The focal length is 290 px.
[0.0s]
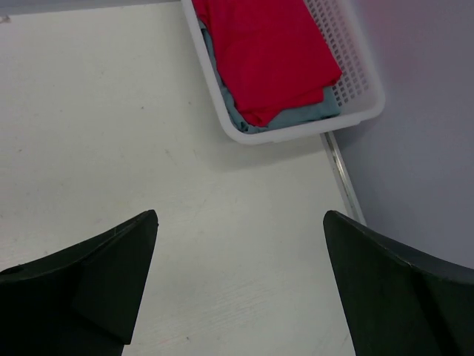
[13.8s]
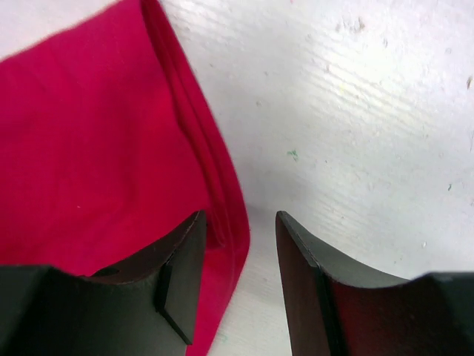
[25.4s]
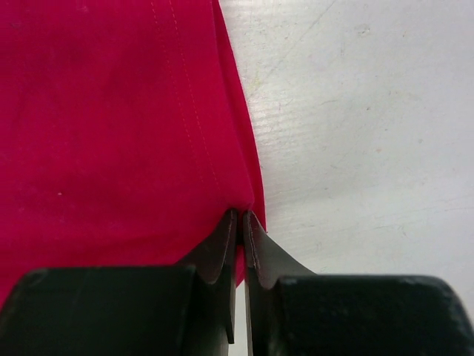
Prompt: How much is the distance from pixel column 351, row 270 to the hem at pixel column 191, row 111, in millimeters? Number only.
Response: 163

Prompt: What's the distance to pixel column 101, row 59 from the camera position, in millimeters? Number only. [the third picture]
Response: 122

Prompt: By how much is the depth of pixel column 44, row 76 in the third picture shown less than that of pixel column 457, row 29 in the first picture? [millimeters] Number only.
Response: 209

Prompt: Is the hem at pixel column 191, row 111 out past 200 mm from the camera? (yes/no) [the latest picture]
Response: no

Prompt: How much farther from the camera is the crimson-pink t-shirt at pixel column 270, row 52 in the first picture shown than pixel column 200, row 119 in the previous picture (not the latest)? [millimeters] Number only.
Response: 324

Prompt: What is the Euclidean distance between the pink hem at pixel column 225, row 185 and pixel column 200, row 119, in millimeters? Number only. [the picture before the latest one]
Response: 39

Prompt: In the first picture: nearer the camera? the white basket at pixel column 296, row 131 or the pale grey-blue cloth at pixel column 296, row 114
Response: white basket

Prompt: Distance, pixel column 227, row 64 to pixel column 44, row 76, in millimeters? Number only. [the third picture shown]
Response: 78

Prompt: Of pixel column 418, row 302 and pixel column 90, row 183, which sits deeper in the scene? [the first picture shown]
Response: pixel column 90, row 183

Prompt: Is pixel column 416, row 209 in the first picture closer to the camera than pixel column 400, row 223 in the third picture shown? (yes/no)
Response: no

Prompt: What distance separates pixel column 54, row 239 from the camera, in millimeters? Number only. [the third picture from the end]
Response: 396

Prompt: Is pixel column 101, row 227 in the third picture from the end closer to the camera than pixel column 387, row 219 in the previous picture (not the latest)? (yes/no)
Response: no

